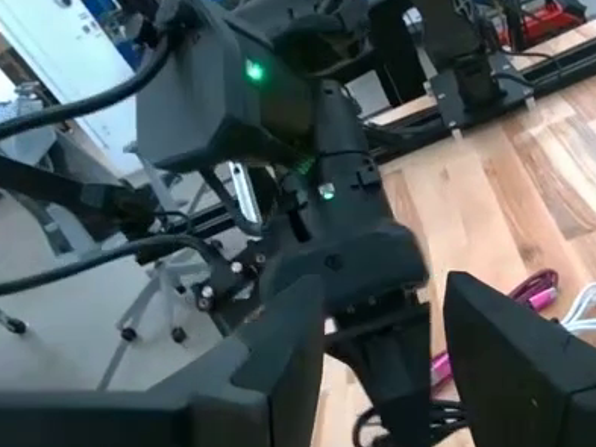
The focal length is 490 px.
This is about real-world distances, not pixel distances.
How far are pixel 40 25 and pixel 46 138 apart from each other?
8.314 feet

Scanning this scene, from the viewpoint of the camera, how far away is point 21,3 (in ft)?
12.255

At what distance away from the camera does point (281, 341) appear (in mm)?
73

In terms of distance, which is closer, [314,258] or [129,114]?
[314,258]

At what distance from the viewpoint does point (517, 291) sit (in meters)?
0.426

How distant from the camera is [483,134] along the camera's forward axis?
68.2cm

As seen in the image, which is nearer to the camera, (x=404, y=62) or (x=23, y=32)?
(x=404, y=62)

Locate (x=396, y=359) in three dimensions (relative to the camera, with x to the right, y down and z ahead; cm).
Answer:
(4.9, 6.7, 23.8)

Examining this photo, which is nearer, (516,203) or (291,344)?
(291,344)

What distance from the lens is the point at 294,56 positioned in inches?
10.01

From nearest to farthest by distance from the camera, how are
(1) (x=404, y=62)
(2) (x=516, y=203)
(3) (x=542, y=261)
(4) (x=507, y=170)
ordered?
(3) (x=542, y=261), (2) (x=516, y=203), (4) (x=507, y=170), (1) (x=404, y=62)

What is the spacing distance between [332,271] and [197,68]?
0.342 ft

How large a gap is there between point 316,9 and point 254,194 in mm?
527

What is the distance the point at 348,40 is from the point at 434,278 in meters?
0.313

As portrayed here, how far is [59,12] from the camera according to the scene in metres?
3.932

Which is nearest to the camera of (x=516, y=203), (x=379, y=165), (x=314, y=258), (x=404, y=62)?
(x=314, y=258)

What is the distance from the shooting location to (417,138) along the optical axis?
29.39 inches

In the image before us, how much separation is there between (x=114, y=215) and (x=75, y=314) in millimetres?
2592

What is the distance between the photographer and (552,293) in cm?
40.7

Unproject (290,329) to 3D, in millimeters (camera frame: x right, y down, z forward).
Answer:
(-1, 16, 77)

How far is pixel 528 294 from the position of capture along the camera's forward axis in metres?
0.415

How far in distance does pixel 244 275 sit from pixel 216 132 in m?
0.090

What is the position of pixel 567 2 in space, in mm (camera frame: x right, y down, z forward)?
(1292, -1061, 2208)
